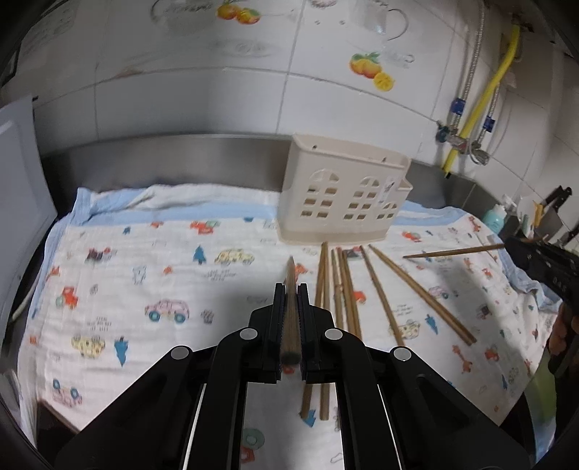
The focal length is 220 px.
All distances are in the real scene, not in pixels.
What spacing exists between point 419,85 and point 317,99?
231 millimetres

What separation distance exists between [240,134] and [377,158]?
22.6 centimetres

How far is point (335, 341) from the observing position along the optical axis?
2.98 inches

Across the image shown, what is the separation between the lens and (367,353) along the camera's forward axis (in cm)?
6.8

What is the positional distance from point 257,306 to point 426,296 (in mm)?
244

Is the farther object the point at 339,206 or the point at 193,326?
the point at 339,206

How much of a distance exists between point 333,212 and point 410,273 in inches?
6.51

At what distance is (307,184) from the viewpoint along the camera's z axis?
26.0cm

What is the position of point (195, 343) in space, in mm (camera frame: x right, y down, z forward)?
(-94, 108, 186)

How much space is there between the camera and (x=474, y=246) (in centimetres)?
43.5

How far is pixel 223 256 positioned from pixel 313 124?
26.5cm

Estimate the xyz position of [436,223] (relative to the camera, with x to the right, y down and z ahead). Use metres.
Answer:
(0.359, -0.025, 0.467)

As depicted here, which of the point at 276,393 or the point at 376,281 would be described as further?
the point at 376,281

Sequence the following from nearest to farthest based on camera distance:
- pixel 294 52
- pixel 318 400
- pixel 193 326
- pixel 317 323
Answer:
pixel 317 323 < pixel 318 400 < pixel 193 326 < pixel 294 52

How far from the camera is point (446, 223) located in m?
0.480

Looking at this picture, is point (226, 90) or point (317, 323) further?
point (226, 90)

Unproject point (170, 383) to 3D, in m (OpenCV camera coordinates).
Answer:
(-0.038, 0.047, 0.051)

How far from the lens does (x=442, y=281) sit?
1.039 ft

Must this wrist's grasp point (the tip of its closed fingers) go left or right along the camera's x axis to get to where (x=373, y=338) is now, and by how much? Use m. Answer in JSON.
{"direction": "right", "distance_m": 0.095}

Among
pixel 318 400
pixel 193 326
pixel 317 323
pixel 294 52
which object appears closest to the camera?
pixel 317 323

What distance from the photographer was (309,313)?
94mm

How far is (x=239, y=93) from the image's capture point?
0.291 meters

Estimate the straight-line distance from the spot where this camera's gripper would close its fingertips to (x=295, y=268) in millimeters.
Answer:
158

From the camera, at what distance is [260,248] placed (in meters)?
0.303

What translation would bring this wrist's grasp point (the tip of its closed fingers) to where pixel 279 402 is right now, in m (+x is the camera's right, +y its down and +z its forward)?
(-0.010, 0.117, 0.028)

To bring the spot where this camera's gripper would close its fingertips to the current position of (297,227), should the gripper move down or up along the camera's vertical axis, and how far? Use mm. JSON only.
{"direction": "up", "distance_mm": 44}

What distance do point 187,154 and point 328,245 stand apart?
263 millimetres
